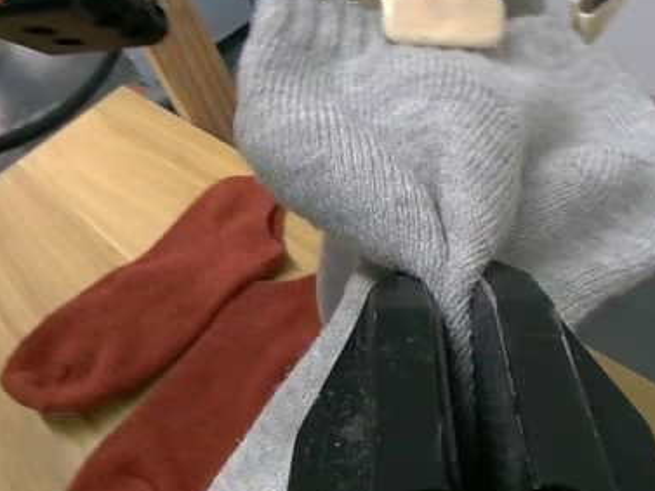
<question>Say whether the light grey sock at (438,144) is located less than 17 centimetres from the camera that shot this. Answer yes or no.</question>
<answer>Yes</answer>
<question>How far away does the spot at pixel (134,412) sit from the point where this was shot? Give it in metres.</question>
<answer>0.350</answer>
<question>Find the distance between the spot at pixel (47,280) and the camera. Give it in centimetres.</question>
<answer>43.7</answer>
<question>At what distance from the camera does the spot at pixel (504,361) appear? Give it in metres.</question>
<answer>0.070</answer>
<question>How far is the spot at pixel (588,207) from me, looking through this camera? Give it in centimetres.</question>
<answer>10.4</answer>
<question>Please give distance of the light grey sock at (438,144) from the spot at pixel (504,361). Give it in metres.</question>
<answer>0.037</answer>
